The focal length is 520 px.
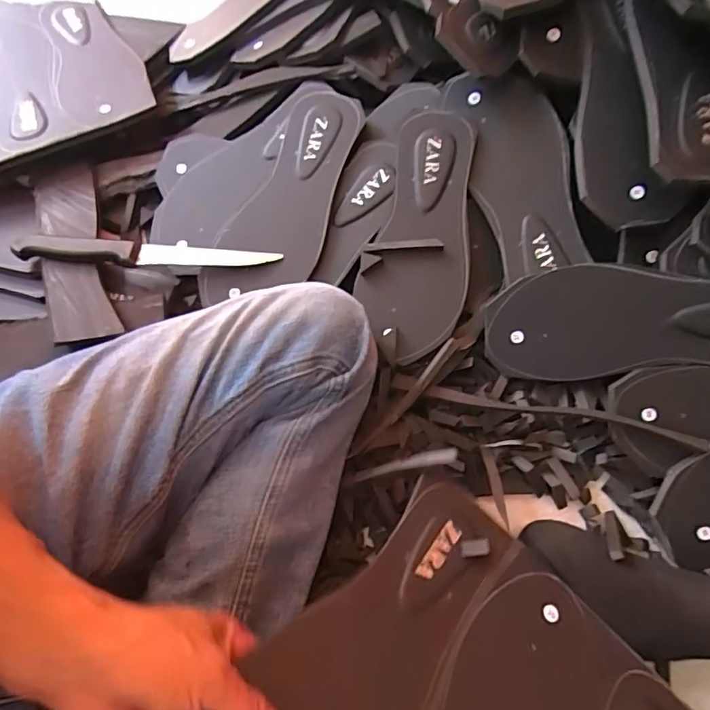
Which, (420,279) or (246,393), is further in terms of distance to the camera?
(420,279)

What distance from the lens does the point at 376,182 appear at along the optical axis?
0.51 metres

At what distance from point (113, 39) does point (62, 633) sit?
0.67m

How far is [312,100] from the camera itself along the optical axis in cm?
52.5

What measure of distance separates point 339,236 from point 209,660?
37.7 cm

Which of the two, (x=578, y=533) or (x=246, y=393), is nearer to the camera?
(x=246, y=393)

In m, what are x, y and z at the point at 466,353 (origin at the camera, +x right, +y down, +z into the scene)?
(0.104, -0.001, 0.479)

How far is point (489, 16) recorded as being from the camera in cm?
46.0

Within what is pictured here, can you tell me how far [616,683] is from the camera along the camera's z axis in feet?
1.13

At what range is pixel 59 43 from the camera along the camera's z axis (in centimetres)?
64.1

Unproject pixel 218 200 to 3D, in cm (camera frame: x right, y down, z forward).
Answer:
(-14.3, -16.2, 54.1)

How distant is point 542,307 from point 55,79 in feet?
2.04

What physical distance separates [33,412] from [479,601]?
1.096 feet

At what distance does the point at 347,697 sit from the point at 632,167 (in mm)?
453

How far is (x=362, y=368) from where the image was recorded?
399 mm

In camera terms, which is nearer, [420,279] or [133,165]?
[420,279]

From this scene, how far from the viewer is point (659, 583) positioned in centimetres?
38.2

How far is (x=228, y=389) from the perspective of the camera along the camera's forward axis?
369 mm

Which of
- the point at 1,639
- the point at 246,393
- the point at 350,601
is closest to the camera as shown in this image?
the point at 1,639

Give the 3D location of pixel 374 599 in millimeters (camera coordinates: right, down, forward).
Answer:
(12, 158, 333)

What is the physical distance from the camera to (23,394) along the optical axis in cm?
36.7

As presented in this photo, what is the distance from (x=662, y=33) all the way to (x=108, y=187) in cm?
55.5

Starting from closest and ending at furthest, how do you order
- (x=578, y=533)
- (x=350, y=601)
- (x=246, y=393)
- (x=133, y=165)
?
(x=350, y=601) < (x=246, y=393) < (x=578, y=533) < (x=133, y=165)
